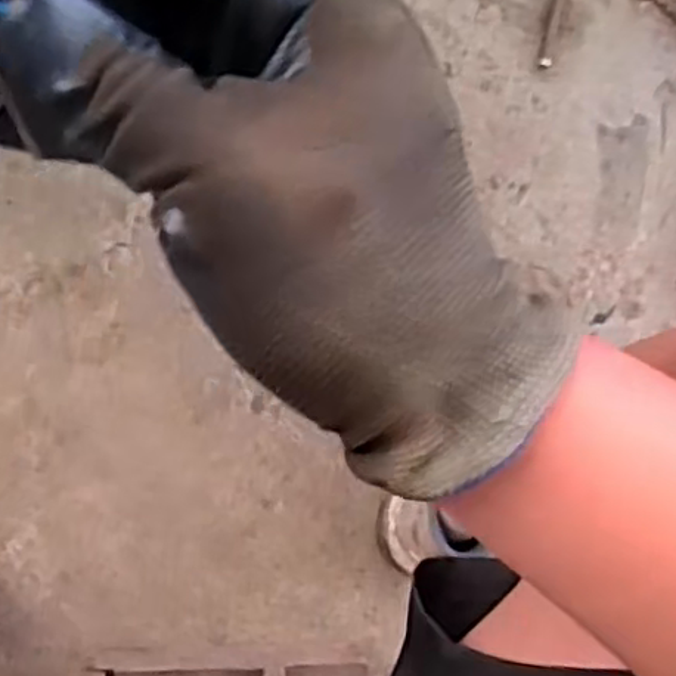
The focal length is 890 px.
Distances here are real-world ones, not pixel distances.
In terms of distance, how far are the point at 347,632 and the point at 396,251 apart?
27.93 inches

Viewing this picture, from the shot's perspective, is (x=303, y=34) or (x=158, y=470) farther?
(x=158, y=470)

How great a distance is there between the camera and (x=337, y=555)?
2.799ft

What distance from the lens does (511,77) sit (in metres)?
0.94

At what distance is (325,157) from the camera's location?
192 mm

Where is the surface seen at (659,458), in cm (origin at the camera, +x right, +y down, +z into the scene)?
(7.9, 3.0, 22.3)

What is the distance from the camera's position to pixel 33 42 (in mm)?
194

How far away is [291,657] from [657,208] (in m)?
0.59

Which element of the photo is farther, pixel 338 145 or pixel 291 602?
pixel 291 602

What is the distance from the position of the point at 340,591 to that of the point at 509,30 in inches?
23.16

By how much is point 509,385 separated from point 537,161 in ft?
2.51

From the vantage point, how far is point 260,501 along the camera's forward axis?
84.4cm

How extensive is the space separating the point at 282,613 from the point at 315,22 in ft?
2.33

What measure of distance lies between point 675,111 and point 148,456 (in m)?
0.65

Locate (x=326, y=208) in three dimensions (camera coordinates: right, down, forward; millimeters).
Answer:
(-3, -26, 190)

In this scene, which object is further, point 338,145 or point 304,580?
point 304,580

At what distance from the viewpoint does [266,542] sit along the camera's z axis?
0.84 m

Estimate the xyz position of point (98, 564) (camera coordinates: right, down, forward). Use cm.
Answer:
(-22.8, 21.6, 82.4)

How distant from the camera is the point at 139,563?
0.83 m

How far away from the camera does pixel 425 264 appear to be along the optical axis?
20.1 centimetres

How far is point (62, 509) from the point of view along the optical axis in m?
0.82
